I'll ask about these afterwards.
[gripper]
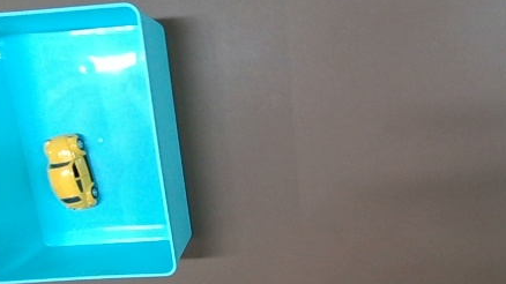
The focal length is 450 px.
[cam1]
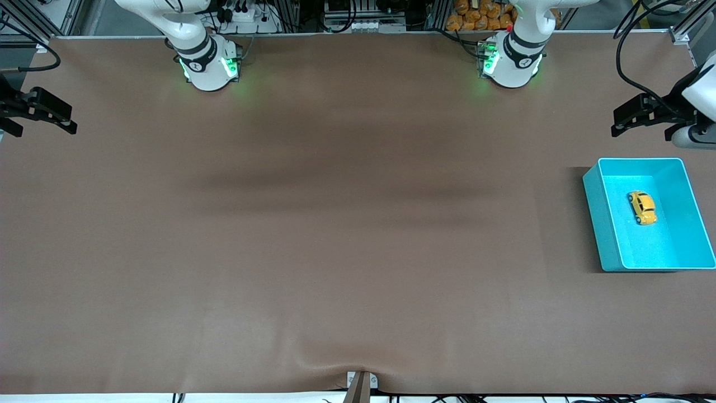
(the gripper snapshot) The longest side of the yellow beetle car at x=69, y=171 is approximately 10.2 cm.
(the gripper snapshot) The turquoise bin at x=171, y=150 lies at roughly 57.4 cm from the camera.
